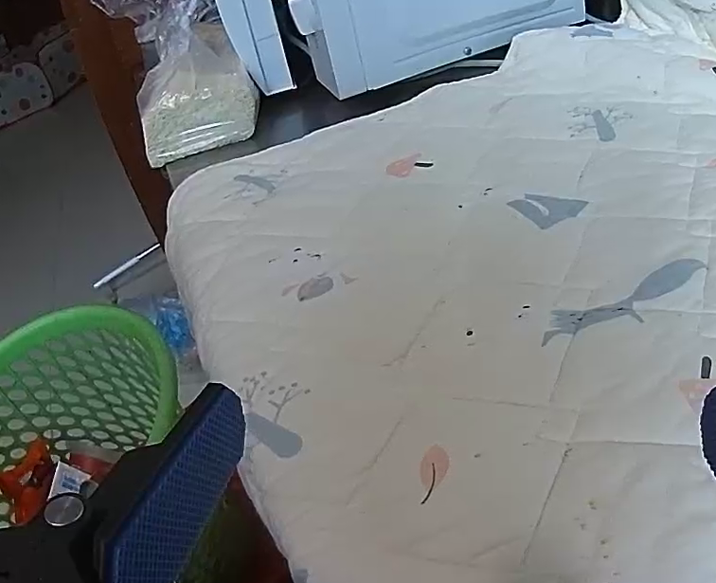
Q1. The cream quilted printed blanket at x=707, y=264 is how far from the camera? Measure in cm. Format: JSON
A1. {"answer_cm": 28.2}

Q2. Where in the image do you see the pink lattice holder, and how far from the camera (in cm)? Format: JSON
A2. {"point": null, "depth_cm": null}

